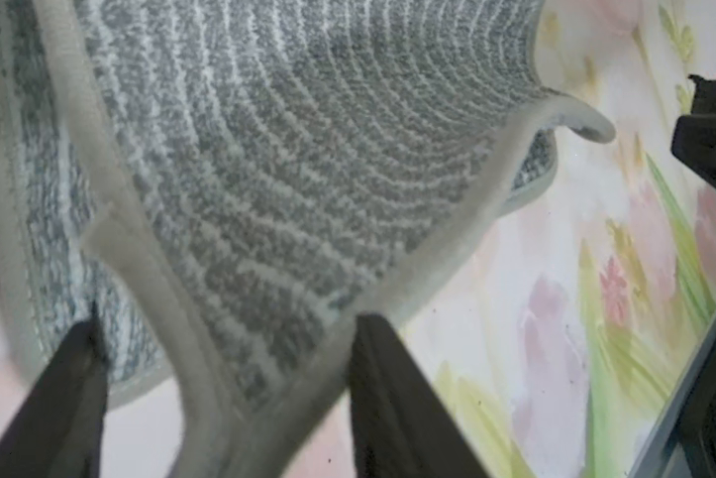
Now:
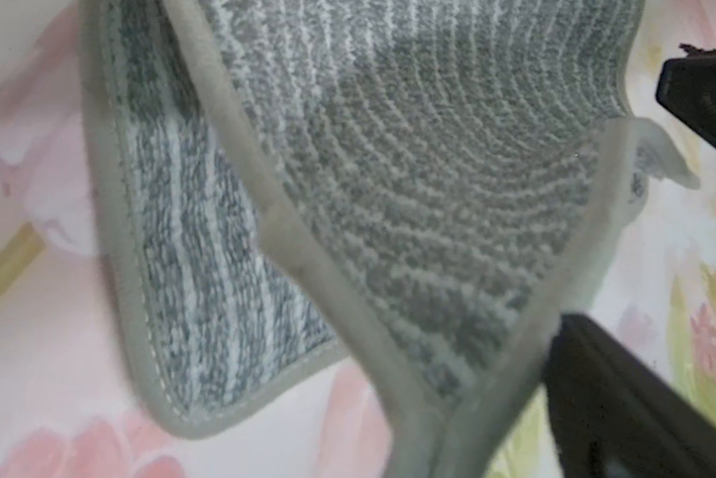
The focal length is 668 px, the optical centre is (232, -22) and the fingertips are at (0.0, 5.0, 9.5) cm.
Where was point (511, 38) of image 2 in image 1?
[424, 15]
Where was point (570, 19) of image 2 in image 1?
out of view
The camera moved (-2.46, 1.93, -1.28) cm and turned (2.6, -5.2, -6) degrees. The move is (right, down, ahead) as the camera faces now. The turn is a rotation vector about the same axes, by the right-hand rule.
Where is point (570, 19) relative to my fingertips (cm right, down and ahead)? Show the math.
In image 1: out of view, so can't triangulate
Depth: about 27.4 cm
Right of the camera = (x - centre x) * depth / focal length = (570 - 232) * 27.4 / 668 = 13.9 cm
Down from the camera = (y - centre y) * depth / focal length = (19 - (-22)) * 27.4 / 668 = 1.7 cm
Offset = (right, down, depth) - fingertips = (13.9, 1.7, 27.4) - (0.0, 5.0, 9.5) = (13.9, -3.3, 17.9) cm
If I closed now, would that point be between the fingertips? no
